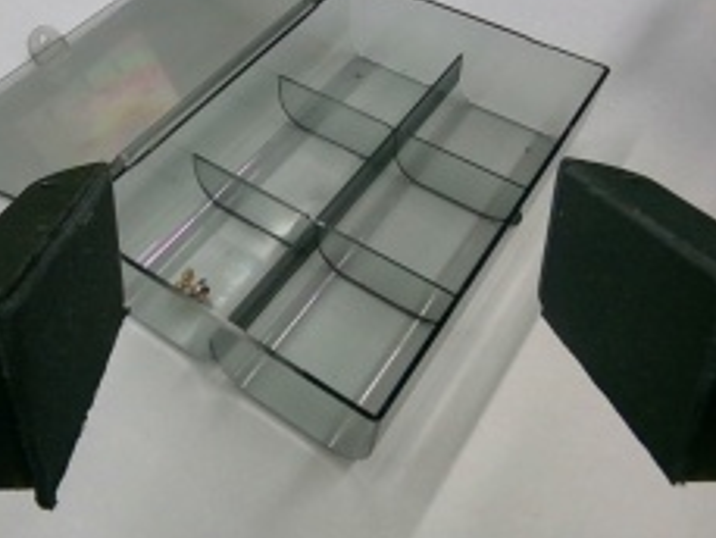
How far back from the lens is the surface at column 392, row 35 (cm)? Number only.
32.6
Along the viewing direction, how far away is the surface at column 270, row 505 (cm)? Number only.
21.8
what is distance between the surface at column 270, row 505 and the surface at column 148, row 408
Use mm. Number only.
54
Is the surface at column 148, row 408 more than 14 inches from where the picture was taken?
No
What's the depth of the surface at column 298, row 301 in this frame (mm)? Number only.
258
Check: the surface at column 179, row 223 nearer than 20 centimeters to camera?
No
